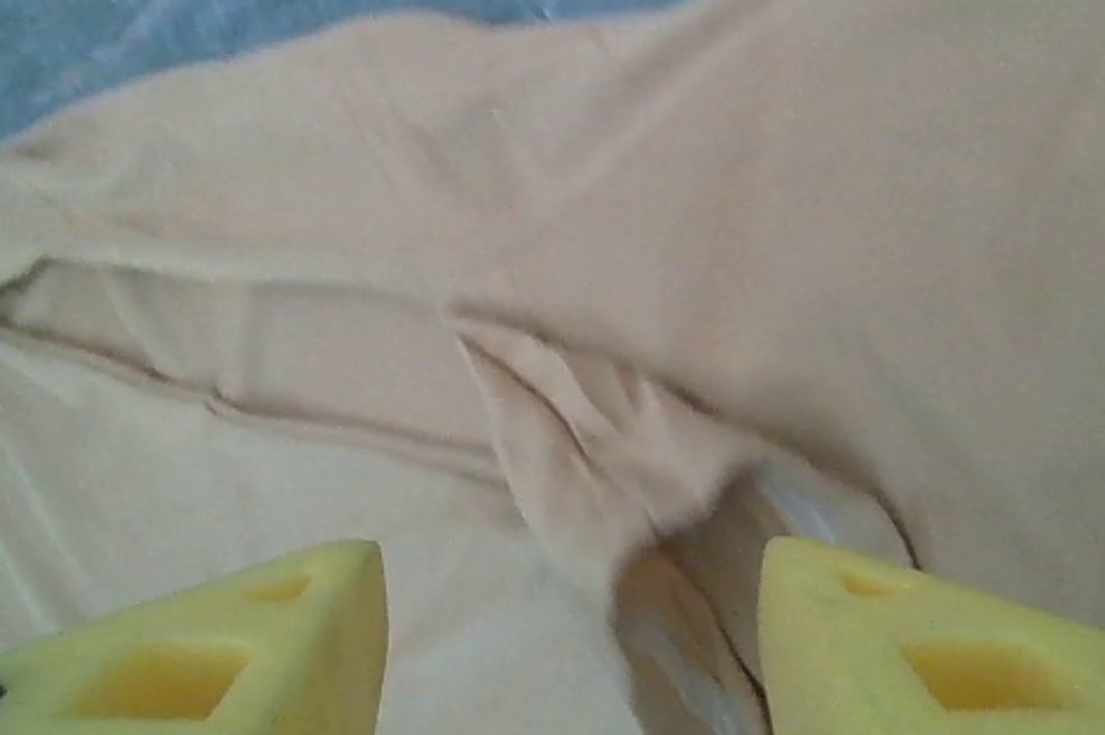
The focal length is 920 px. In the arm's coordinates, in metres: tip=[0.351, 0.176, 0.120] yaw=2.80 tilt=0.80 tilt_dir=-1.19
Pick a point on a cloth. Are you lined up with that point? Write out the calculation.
Cloth: at (895, 246)
Spot straight below the gripper: (857, 476)
Error right in the image ≈ 0.008 m
Error up in the image ≈ 0.043 m
Image right, in the arm's axes = (cos(yaw), sin(yaw)) = (cos(2.80), sin(2.80)) = (-0.942, 0.335)
Image up, in the arm's axes = (-sin(yaw), cos(yaw)) = (-0.335, -0.942)
Move = error right × image right + error up × image up = 0.008 × (-0.942, 0.335) + 0.043 × (-0.335, -0.942) = (-0.022, -0.038) m
New position = tip + move = (0.351, 0.176) + (-0.022, -0.038) = (0.329, 0.138) m
Distance to move = √((-0.022)² + (-0.038)²) = 0.044 m
Lined up (within 0.02 m)? 0.044 ≥ 0.02, so no
